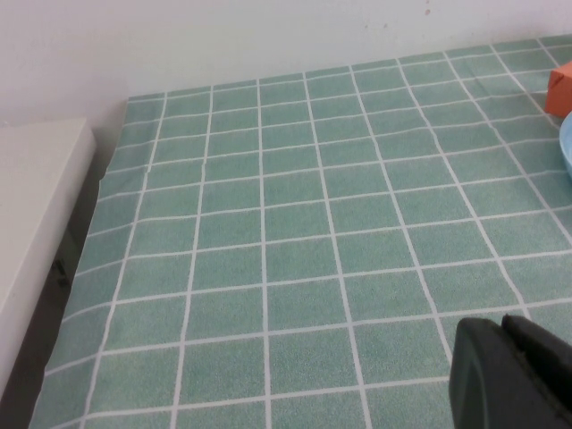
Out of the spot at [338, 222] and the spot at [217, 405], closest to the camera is the spot at [217, 405].
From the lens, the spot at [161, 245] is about 44 cm away.
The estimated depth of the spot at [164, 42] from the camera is 60 cm.
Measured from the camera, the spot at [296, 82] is 63 cm away.
